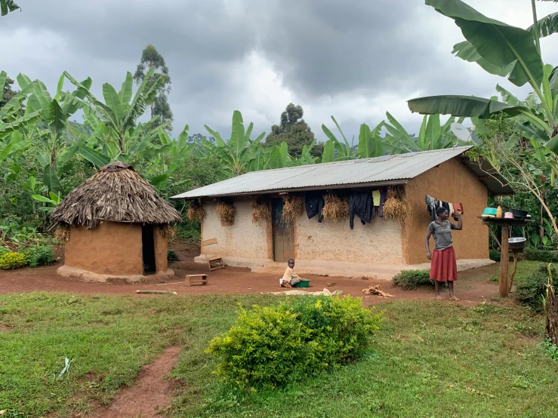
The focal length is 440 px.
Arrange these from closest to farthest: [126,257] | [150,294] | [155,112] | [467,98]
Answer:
[467,98] < [150,294] < [126,257] < [155,112]

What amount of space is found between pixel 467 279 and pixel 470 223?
3.19 m

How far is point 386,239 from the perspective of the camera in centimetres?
1084

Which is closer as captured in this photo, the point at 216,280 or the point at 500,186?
the point at 216,280

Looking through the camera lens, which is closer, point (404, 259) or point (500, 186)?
point (404, 259)

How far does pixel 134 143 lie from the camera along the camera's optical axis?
1497 cm

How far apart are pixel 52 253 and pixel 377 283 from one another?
30.0 ft

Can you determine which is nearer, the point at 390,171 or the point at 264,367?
the point at 264,367

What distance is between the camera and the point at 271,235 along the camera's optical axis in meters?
13.5

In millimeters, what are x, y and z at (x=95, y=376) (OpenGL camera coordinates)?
(-1906, -1738, -4566)

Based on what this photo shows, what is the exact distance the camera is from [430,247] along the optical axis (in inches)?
442

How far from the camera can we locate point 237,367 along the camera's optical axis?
415cm

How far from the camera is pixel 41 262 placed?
12.4 metres

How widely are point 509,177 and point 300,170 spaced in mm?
6832

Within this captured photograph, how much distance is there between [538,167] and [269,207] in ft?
28.2

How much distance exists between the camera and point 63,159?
47.6 feet

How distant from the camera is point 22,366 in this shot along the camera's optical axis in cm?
450

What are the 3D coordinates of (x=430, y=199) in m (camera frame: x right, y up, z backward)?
(3.73, 0.23, -10.80)

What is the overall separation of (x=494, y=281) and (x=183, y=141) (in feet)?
42.3

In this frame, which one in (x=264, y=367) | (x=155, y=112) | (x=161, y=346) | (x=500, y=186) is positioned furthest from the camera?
(x=155, y=112)

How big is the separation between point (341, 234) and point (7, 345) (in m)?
8.24

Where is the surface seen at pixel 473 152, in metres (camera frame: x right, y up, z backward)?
(3.79, 1.11, -8.58)

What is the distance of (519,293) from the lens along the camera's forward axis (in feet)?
24.5
